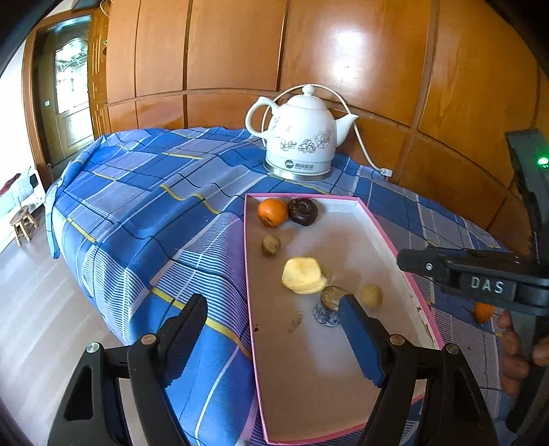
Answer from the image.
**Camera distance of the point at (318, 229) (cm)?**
30.2 cm.

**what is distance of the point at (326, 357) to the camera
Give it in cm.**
16.8 cm.

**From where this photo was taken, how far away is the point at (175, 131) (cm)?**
64.3 cm.

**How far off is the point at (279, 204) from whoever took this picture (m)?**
0.285 m.

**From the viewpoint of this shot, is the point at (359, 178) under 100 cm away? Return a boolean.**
True

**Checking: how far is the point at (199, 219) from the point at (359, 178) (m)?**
0.375 m.

